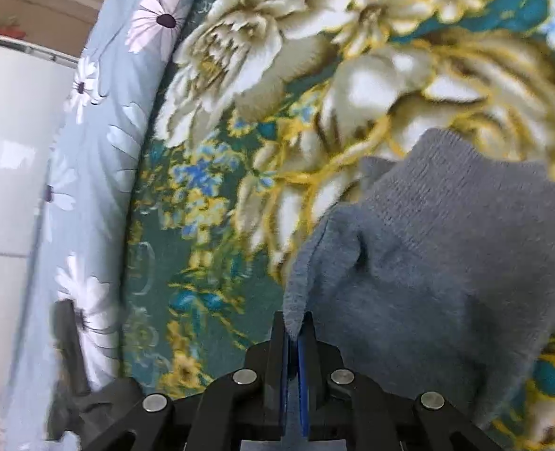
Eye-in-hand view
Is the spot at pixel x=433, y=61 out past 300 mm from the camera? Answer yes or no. no
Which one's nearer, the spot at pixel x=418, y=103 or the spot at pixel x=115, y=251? the spot at pixel x=418, y=103
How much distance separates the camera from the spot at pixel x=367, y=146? 166 mm
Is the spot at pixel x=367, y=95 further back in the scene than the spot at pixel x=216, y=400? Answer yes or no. yes
